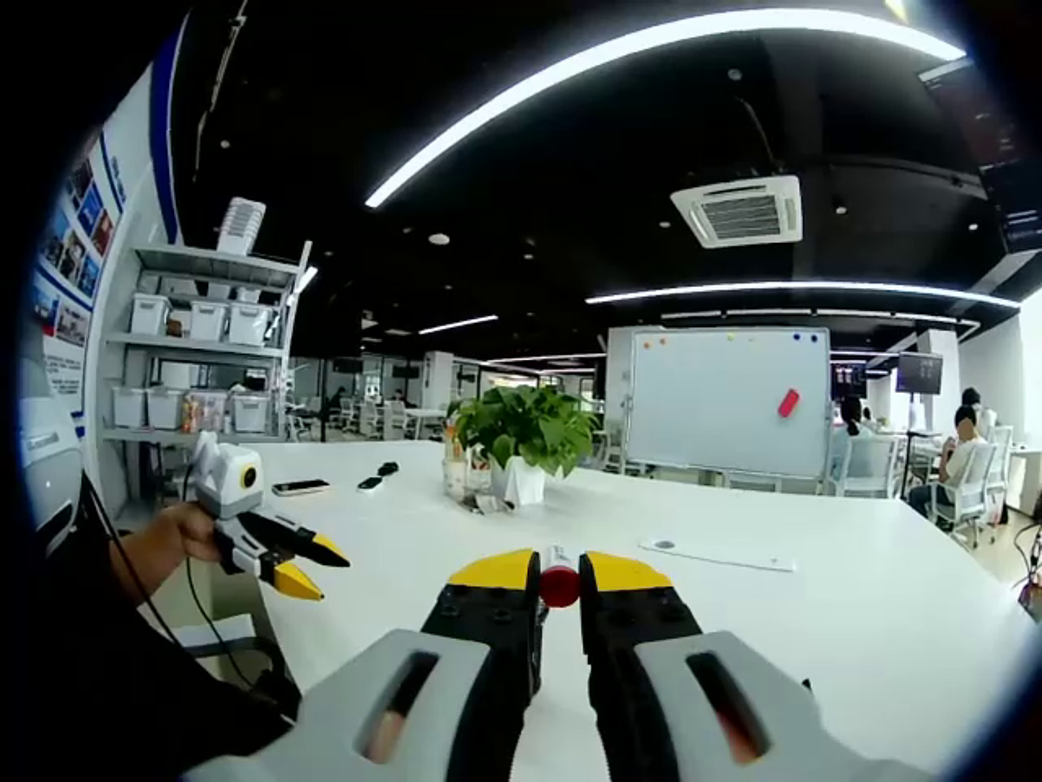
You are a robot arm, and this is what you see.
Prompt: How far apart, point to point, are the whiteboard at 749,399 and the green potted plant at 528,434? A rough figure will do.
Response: Approx. 38 in.

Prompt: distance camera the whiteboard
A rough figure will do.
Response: Approx. 47 in.

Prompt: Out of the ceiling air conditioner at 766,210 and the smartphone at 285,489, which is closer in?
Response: The smartphone.

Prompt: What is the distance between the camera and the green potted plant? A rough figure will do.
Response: Approx. 30 in.

